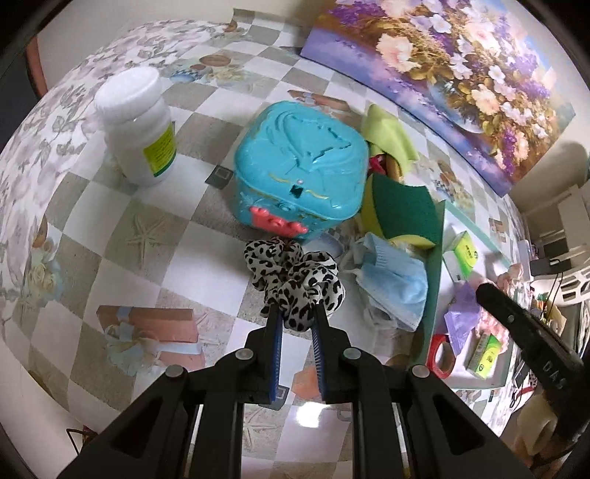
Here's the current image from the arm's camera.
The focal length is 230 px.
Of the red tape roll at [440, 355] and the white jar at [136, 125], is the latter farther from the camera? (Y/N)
N

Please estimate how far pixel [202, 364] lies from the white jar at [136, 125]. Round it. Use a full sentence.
The white jar at [136, 125] lies at a distance from pixel [202, 364] of about 19 centimetres.

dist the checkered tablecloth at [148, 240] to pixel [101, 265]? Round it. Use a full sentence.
The direct distance between the checkered tablecloth at [148, 240] and pixel [101, 265] works out to 5 centimetres.

